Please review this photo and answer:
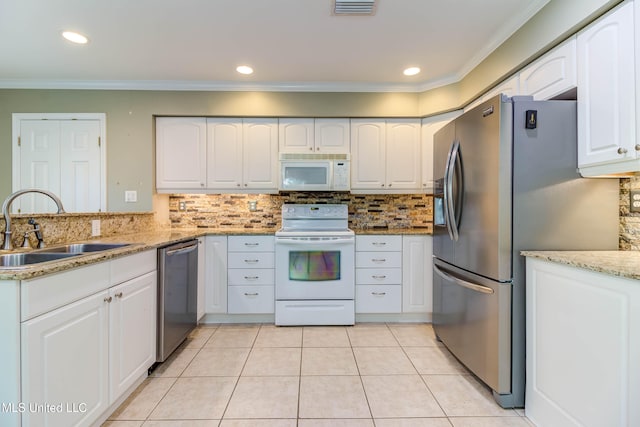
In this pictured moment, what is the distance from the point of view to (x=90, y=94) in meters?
2.95

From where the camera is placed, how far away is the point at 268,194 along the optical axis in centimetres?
338

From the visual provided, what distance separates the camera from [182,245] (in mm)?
2305

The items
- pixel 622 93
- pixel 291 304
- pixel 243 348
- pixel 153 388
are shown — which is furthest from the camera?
pixel 291 304

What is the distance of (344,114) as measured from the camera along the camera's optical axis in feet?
9.99

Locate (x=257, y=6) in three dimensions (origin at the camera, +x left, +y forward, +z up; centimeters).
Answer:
(40, 184, 133)

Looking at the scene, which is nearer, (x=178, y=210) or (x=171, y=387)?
(x=171, y=387)

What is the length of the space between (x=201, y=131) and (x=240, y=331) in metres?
2.08

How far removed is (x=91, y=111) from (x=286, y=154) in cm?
206

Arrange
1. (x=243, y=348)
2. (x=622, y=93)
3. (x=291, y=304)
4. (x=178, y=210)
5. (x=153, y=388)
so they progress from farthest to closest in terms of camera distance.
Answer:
1. (x=178, y=210)
2. (x=291, y=304)
3. (x=243, y=348)
4. (x=153, y=388)
5. (x=622, y=93)

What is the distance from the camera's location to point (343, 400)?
66.6 inches

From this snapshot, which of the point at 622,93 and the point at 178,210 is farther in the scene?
the point at 178,210

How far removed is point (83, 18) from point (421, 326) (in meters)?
3.67

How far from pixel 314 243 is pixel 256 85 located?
1747mm

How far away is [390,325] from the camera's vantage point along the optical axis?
282 cm

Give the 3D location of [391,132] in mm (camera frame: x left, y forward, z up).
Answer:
(-774, 3104, 877)

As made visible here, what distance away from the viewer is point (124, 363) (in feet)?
5.21

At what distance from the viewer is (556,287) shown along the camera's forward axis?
54.7 inches

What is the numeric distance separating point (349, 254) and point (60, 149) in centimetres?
315

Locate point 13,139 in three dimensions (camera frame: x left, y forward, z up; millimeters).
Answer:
(3117, 2916, 753)

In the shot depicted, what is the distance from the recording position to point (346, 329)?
2727mm

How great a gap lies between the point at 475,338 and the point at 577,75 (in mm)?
1609

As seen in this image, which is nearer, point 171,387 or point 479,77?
point 171,387
